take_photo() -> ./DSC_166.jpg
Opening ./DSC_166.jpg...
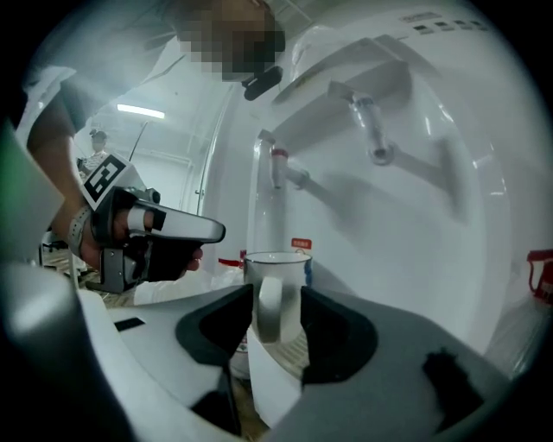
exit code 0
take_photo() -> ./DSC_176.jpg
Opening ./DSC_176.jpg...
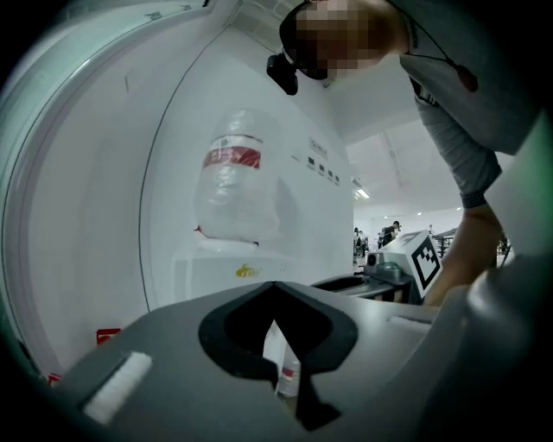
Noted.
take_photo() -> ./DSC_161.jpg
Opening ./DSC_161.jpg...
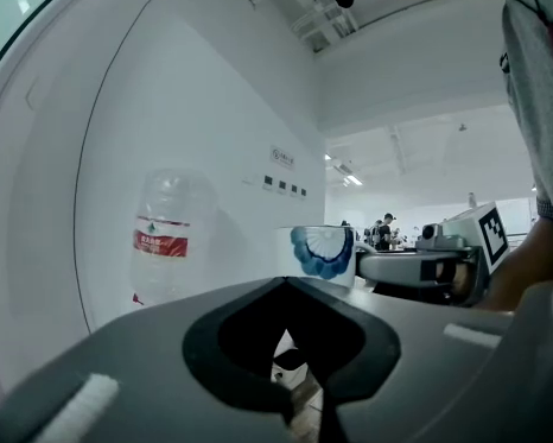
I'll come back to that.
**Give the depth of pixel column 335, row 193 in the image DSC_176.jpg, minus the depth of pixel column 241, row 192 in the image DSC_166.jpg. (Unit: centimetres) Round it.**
45

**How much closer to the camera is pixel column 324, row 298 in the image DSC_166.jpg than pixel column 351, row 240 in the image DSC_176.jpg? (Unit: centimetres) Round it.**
118

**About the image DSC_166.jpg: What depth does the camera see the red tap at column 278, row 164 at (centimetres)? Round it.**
15

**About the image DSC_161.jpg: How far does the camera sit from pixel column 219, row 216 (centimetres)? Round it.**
84

